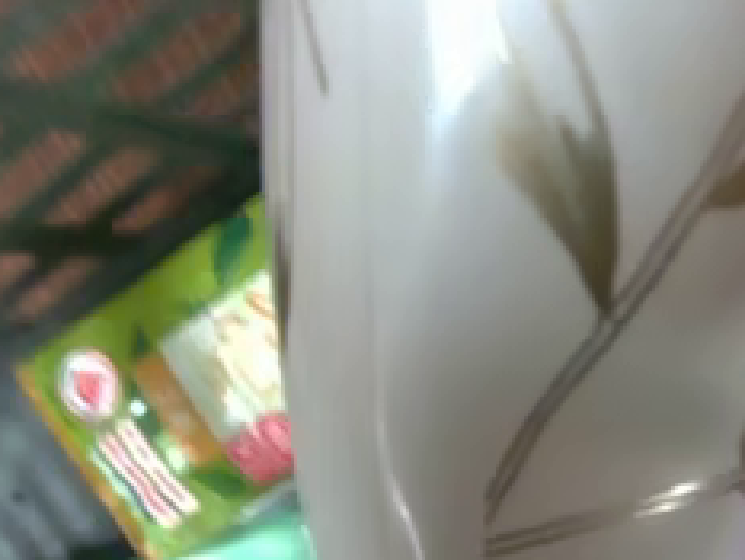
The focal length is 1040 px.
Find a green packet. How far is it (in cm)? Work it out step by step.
Location: (151, 385)
Edge pixels: (135, 286), (276, 491)
Size in the image = sqrt((276 - 135)^2 + (491 - 286)^2) = 249 px
Real size: about 5.2 cm
Depth = focal length * real size / size in the image = 1040 * 5.2 / 249 = 21.7 cm
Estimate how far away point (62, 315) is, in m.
0.250
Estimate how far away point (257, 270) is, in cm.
20.6
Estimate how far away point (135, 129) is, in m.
0.188
